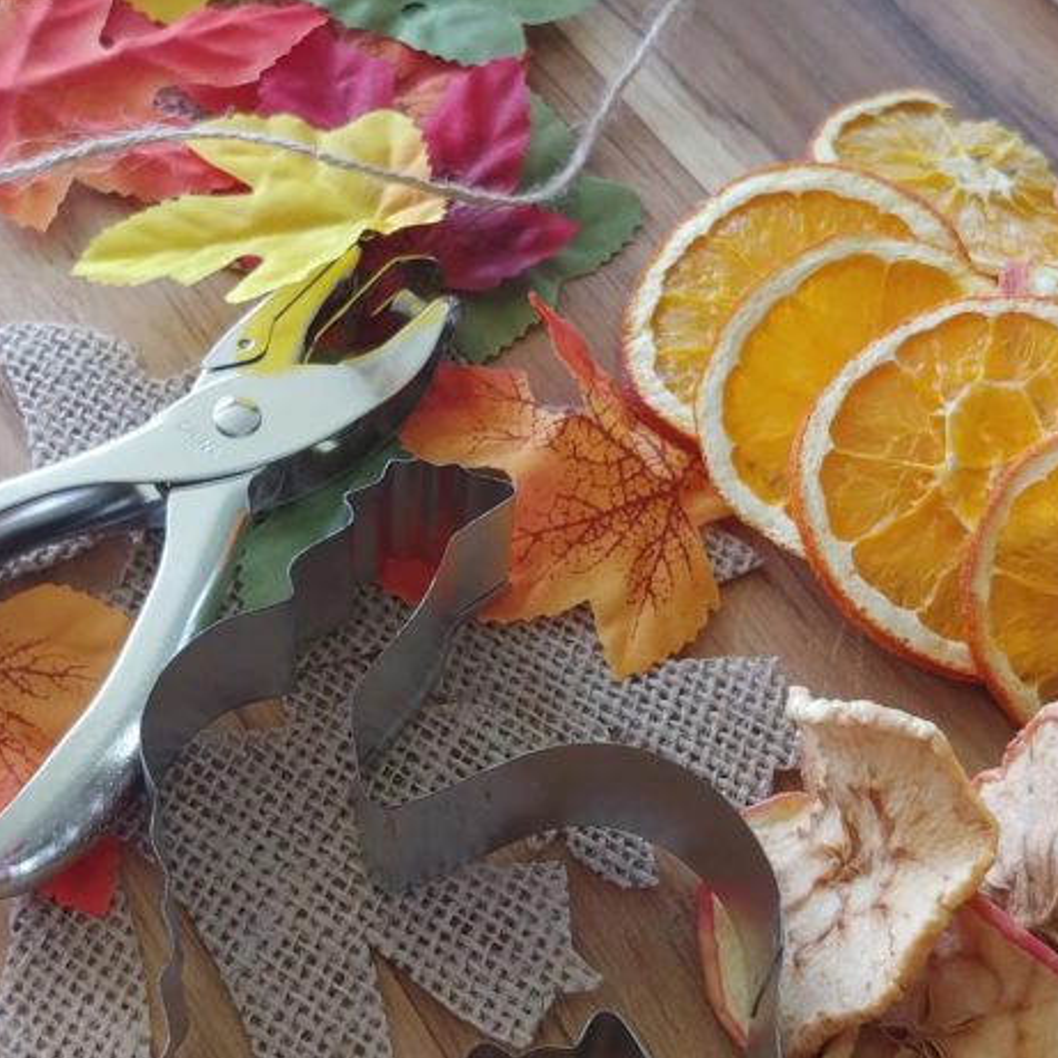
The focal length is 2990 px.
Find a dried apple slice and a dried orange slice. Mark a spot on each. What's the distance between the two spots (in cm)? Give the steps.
Dried apple slice: pixel (857, 866), depth ≈ 38.5 cm
Dried orange slice: pixel (744, 260), depth ≈ 44.8 cm
Offset in the image plane ≈ 8.2 cm
Depth offset = 44.8 − 38.5 = 6.3 cm
Straight-line distance = √(offset in the image plane² + depth offset²) = √(8.2² + 6.3²) = 10.3 cm
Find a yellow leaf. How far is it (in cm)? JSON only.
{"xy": [274, 207], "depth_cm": 45.0}
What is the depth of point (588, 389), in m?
0.44
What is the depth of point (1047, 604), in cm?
40.7
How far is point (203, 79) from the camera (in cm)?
47.0
